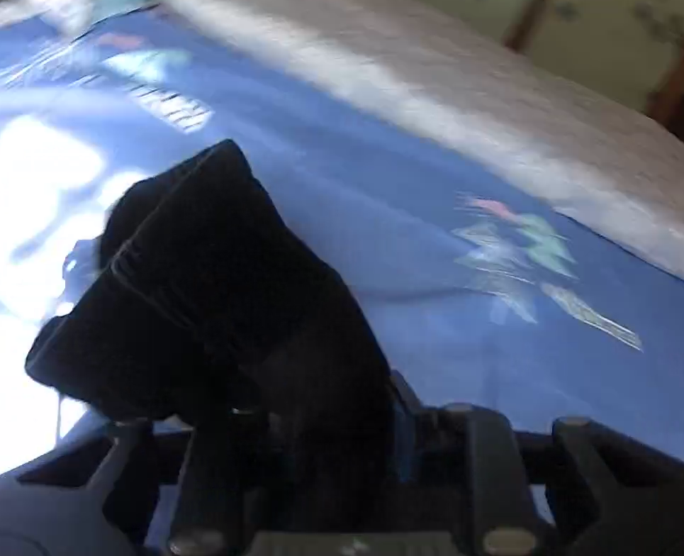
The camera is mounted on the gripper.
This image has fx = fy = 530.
Looking through the camera, the surface at (37,71) is about 51 centimeters away.
The range from the camera to the surface at (68,411) is 26 centimeters.
The z-distance from the camera to the surface at (69,141) is 45 centimeters.
